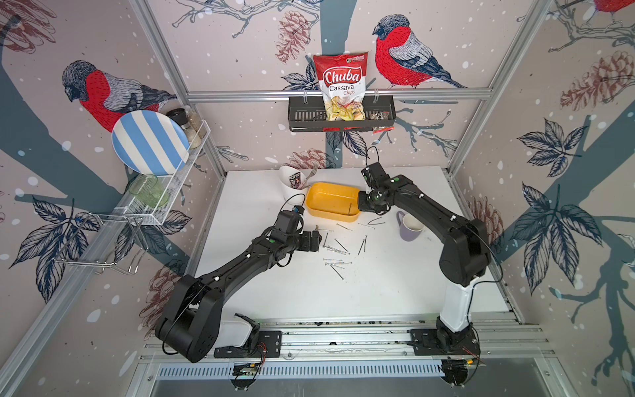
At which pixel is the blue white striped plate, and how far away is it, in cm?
(151, 142), 74.6 cm
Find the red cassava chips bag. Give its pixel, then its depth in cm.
(342, 76), 81.3 cm
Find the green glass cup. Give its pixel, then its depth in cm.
(147, 187), 70.3 cm
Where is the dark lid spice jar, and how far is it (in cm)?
(180, 115), 80.9 cm
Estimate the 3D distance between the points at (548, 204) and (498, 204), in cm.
24.6
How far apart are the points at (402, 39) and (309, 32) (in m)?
0.324
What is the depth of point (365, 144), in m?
1.194
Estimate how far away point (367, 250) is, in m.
0.961
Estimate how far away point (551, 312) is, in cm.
74.1
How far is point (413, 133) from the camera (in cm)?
115.5
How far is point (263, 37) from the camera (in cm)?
82.0
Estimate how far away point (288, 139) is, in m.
1.150
